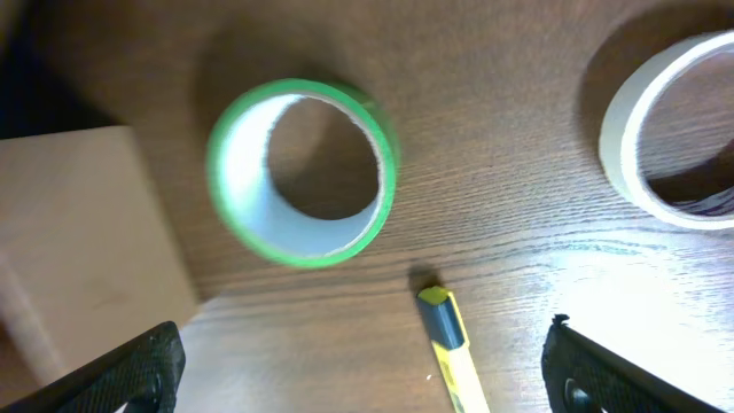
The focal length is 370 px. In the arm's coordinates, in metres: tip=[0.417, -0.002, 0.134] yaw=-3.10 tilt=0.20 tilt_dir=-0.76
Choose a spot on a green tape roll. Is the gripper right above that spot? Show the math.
Green tape roll: pixel (299, 240)
Spot straight below the gripper: (396, 200)
Error right in the image ≈ -0.051 m
Error up in the image ≈ -0.017 m
Image right, in the arm's axes = (cos(yaw), sin(yaw)) = (cos(-3.10), sin(-3.10)) = (-0.999, -0.042)
Image up, in the arm's axes = (-sin(yaw), cos(yaw)) = (0.042, -0.999)
Move = error right × image right + error up × image up = -0.051 × (-0.999, -0.042) + (-0.017) × (0.042, -0.999) = (0.050, 0.019) m
Goal = tip + move = (0.417, -0.002) + (0.050, 0.019) = (0.467, 0.017) m
Length of the move = √(0.050² + 0.019²) = 0.053 m
Lined up (within 0.02 m)? 0.053 ≥ 0.02, so no
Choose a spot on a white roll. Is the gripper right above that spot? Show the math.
White roll: pixel (707, 213)
Spot straight below the gripper: (396, 200)
Error right in the image ≈ 0.158 m
Error up in the image ≈ 0.004 m
Image right, in the arm's axes = (cos(yaw), sin(yaw)) = (cos(-3.10), sin(-3.10)) = (-0.999, -0.042)
Image up, in the arm's axes = (-sin(yaw), cos(yaw)) = (0.042, -0.999)
Move = error right × image right + error up × image up = 0.158 × (-0.999, -0.042) + 0.004 × (0.042, -0.999) = (-0.158, -0.011) m
Goal = tip + move = (0.417, -0.002) + (-0.158, -0.011) = (0.259, -0.013) m
Length of the move = √((-0.158)² + (-0.011)²) = 0.158 m
Lined up (within 0.02 m)? 0.158 ≥ 0.02, so no
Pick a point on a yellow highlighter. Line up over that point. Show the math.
Yellow highlighter: pixel (437, 303)
Spot straight below the gripper: (396, 200)
Error right in the image ≈ 0.028 m
Error up in the image ≈ -0.057 m
Image right, in the arm's axes = (cos(yaw), sin(yaw)) = (cos(-3.10), sin(-3.10)) = (-0.999, -0.042)
Image up, in the arm's axes = (-sin(yaw), cos(yaw)) = (0.042, -0.999)
Move = error right × image right + error up × image up = 0.028 × (-0.999, -0.042) + (-0.057) × (0.042, -0.999) = (-0.030, 0.056) m
Goal = tip + move = (0.417, -0.002) + (-0.030, 0.056) = (0.387, 0.054) m
Length of the move = √((-0.030)² + 0.056²) = 0.064 m
Lined up before the move (within 0.02 m)? 0.064 ≥ 0.02, so no
